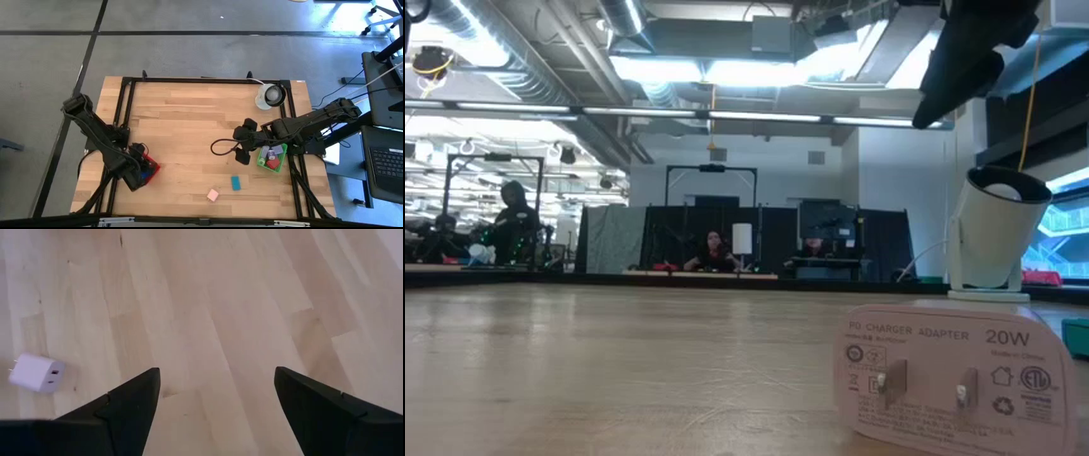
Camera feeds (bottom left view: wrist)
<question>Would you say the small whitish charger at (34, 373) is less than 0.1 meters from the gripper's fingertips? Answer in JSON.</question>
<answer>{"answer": false}</answer>
